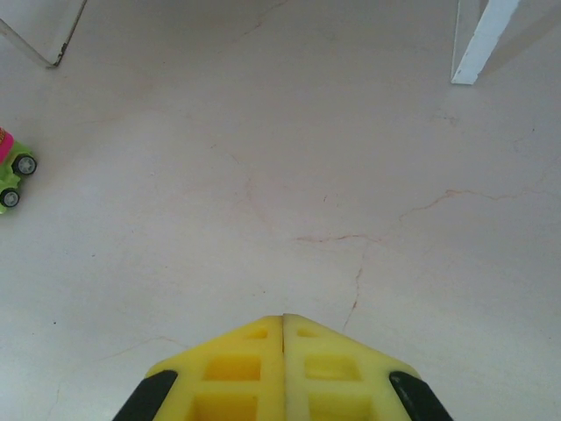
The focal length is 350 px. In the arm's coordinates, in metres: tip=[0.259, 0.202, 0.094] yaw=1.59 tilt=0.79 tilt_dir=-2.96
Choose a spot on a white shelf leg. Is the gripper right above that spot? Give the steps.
White shelf leg: at (478, 44)
Where the gripper would land: (309, 328)
Offset right in the image ≈ 0.086 m
Offset up in the image ≈ 0.128 m
Image right, in the arm's axes = (cos(yaw), sin(yaw)) = (cos(1.59), sin(1.59)) = (-0.019, 1.000)
Image up, in the arm's axes = (-sin(yaw), cos(yaw)) = (-1.000, -0.019)
Move = offset right × image right + offset up × image up = 0.086 × (-0.019, 1.000) + 0.128 × (-1.000, -0.019) = (-0.130, 0.084) m
New position = tip + move = (0.259, 0.202) + (-0.130, 0.084) = (0.129, 0.286) m
Distance to move = √((-0.130)² + 0.084²) = 0.155 m
Lined up (within 0.02 m)? 0.155 ≥ 0.02, so no
